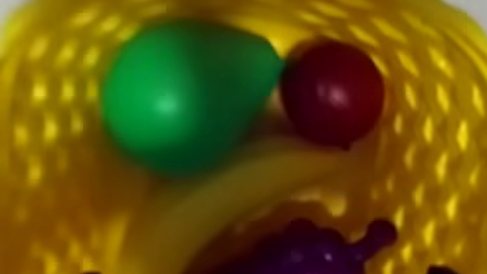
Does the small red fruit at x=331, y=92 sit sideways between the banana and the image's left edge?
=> no
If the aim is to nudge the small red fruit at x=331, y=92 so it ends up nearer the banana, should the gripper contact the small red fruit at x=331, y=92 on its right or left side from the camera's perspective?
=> right
